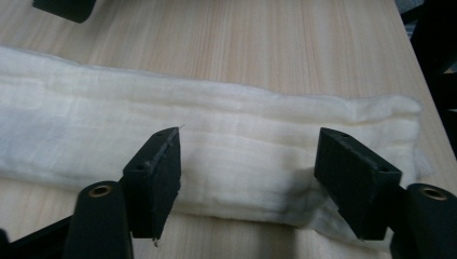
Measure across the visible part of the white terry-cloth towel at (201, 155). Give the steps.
Actual size ≈ 7.5 cm
Edges: (195, 213), (211, 82)
Apparent size = √((211 − 195)² + (213 − 82)²) = 132 px
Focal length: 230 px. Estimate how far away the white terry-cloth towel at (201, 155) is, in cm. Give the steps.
Distance from the camera = focal length × actual size ÷ apparent size = 230 × 7.5 ÷ 132 = 13.1 cm
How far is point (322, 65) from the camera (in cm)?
15.6
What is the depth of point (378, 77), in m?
0.154
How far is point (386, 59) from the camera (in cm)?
16.1
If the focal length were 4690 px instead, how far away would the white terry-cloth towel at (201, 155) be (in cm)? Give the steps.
Distance from the camera = focal length × actual size ÷ apparent size = 4690 × 7.5 ÷ 132 = 266.5 cm
